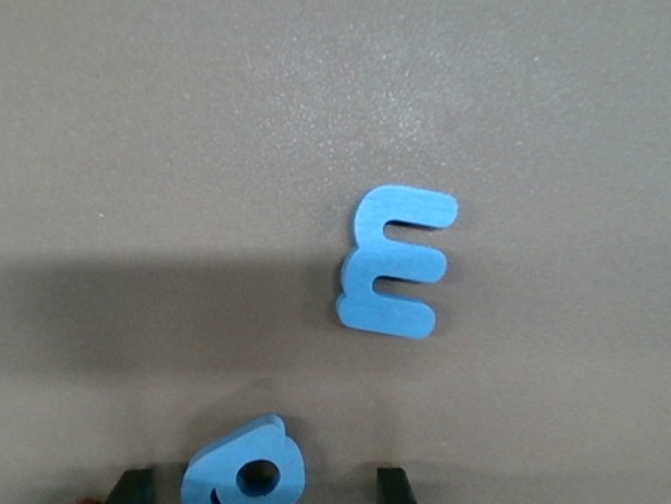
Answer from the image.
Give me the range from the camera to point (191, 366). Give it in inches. About 5.8 inches.
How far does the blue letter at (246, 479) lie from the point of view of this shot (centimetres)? About 15.2 centimetres.
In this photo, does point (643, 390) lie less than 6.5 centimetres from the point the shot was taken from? No.
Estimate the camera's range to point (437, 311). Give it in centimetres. About 15.2 centimetres.
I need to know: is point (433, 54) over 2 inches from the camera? Yes.
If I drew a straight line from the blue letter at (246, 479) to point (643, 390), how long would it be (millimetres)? About 109 millimetres.
